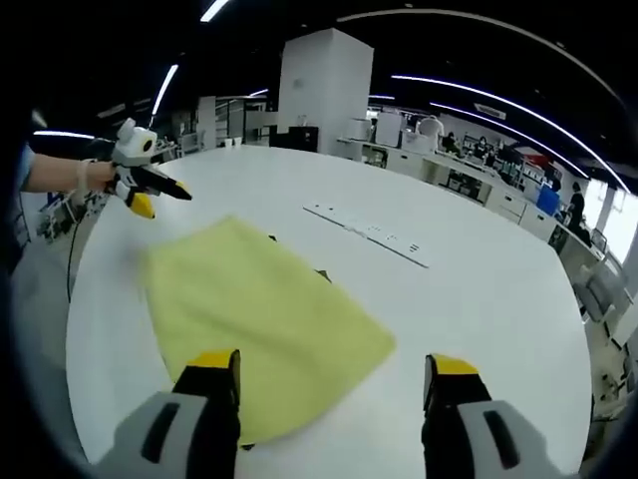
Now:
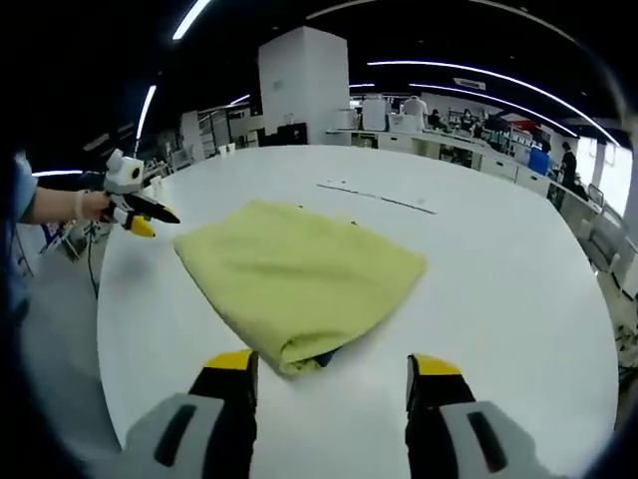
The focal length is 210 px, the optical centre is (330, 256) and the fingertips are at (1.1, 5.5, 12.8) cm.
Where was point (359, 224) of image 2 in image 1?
[329, 275]
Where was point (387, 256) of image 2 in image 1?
[349, 329]
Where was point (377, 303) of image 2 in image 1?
[325, 390]
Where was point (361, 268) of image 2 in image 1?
[313, 344]
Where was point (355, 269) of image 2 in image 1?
[306, 344]
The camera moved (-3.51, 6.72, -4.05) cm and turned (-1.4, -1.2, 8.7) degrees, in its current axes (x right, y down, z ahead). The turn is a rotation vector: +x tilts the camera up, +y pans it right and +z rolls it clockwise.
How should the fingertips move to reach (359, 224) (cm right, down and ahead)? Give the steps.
Match in image 1: (329, 275)
Lens distortion: small
Corrected for the turn = (329, 275) rotated by (1.4, 1.2, -8.7) degrees = (336, 269)
Parallax in y = 269 - 224 = 45 px
Pixels from centre = 269 - 256 = 13 px
Depth = (focal length * move down - pixels from centre * move ahead) / parallax = (210 * 6.72 - 13 * (-4.05)) / 45 = (1411.2 - (-52.65)) / 45 = 1463.85 / 45 = 32.5 cm
Right of the camera = (x - centre x) * depth / focal length = (359 - 330) * 32.5 / 210 = 4.5 cm
Down from the camera = (y - centre y) * depth / focal length = (224 - 256) * 32.5 / 210 = -5.0 cm
Offset = (right, down, depth) - fingertips = (4.5, -5.0, 32.5) - (1.1, 5.5, 12.8) = (3.4, -10.5, 19.7) cm
Is that point where the fingertips would close? no
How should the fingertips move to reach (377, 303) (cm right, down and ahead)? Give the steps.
Match in image 1: (325, 390)
Lens distortion: too large to triangulate
Depth ≈ 19.3 cm
Right of the camera ≈ 4.5 cm
Down from the camera ≈ 4.5 cm
Offset = (right, down, depth) - fingertips = (4.5, 4.5, 19.3) - (1.1, 5.5, 12.8) = (3.4, -1.0, 6.5) cm
Is that point where the fingertips would close? no
